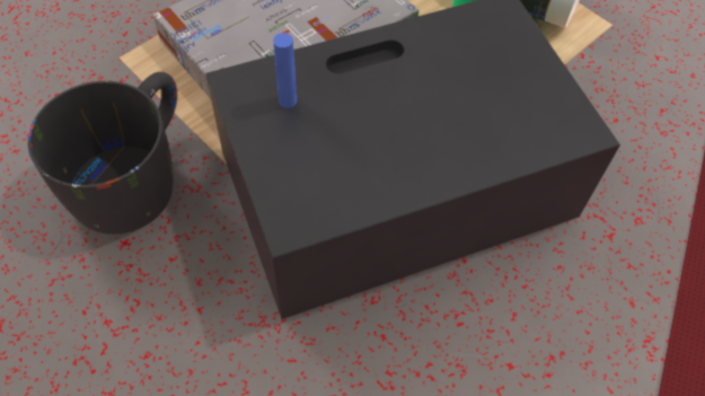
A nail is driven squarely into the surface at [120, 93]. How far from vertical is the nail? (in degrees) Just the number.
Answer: 90
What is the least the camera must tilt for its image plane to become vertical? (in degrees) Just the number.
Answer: 59
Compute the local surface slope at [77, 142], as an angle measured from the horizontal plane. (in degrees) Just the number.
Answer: 84
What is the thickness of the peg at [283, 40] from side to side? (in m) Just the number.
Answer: 0.009
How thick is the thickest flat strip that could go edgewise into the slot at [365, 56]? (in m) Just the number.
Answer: 0.014
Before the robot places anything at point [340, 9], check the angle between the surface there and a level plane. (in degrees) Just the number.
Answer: 0
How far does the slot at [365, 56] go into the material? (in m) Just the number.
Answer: 0.007
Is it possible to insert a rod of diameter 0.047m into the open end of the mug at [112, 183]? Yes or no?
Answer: yes
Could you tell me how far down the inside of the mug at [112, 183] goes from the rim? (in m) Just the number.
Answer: 0.057
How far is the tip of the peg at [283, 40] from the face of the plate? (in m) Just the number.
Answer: 0.046
